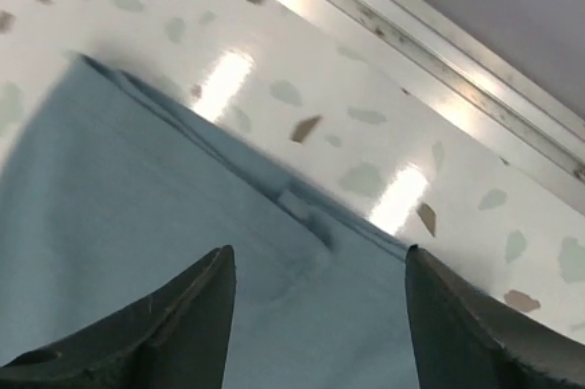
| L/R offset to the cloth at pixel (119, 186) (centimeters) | left by 9.6 |
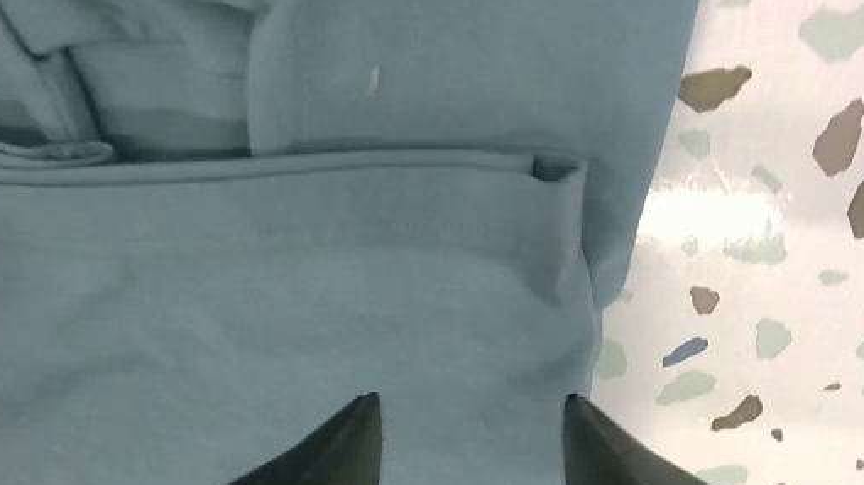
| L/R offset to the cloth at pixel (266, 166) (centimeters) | left by 5.6 |
